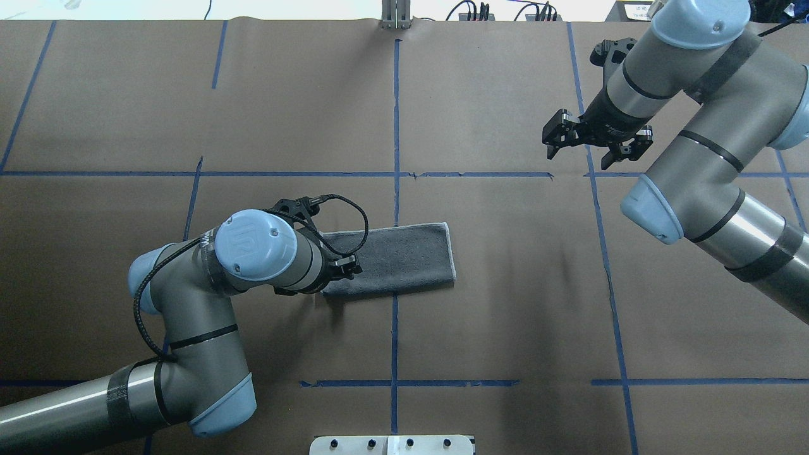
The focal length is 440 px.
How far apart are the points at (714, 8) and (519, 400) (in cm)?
60.8
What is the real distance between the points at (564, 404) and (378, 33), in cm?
86.2
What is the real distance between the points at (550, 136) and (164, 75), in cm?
84.1
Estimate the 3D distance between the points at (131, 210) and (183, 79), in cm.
31.9
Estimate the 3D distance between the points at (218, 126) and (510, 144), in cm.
61.7
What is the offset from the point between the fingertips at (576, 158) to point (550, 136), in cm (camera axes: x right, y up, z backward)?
-6.5, 2.3, 6.5
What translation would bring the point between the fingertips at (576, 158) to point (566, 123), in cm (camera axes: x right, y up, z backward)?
-5.2, 3.6, 9.6
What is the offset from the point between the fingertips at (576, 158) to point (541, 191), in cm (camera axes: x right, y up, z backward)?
-1.1, -4.2, -15.3
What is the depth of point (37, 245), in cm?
83.2
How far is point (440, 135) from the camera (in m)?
0.932
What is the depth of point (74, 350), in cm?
76.5
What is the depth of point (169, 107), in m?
0.946
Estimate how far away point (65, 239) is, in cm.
84.4
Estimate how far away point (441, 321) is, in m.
0.792
